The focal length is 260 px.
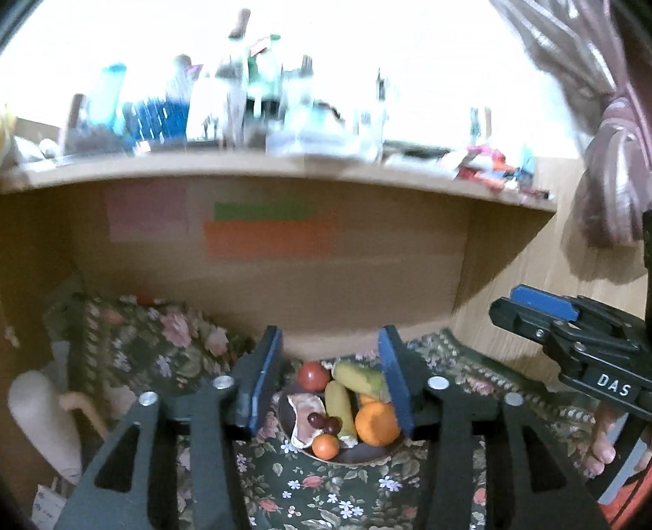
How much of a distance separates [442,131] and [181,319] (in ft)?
1.673

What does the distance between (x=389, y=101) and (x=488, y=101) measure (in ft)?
0.791

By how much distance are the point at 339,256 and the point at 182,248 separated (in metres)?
0.265

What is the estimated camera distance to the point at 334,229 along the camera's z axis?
43.7 cm

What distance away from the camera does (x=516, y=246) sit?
15.53 inches

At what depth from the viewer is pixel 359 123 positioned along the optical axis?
0.327 meters

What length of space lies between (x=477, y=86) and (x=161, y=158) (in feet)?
1.840

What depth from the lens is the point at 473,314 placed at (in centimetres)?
50.6

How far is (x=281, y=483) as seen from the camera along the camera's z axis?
0.736 feet

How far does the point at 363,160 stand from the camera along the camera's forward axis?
0.195m

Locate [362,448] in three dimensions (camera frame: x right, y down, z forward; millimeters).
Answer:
(46, 239, 279)

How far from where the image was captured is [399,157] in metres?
0.221

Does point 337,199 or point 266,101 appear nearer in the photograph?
point 266,101

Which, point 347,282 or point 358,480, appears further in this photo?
point 347,282

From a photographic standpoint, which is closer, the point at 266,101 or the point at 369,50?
the point at 266,101

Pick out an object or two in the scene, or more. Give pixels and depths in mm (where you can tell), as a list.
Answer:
- dark red grapes [321,422]: 283 mm
- dark green floral cloth [315,499]

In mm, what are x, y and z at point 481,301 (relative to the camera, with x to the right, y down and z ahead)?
(328, 77, 483)

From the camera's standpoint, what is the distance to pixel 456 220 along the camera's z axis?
1.654 ft
